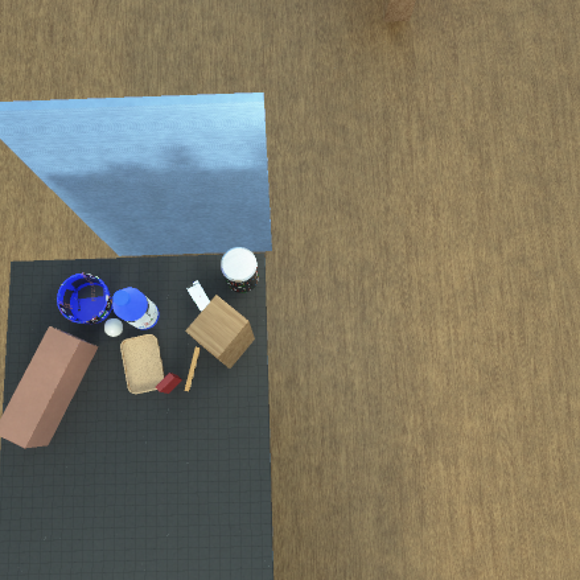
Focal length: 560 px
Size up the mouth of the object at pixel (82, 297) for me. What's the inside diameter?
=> 0.10 metres
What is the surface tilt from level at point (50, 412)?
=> 89 deg
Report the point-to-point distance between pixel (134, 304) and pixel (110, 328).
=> 0.14 metres
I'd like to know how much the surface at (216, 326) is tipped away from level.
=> 0 deg
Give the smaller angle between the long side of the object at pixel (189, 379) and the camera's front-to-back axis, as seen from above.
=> 9 deg
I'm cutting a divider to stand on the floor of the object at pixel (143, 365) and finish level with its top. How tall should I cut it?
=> 0.01 metres
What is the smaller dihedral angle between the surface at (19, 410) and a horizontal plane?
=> 0 deg
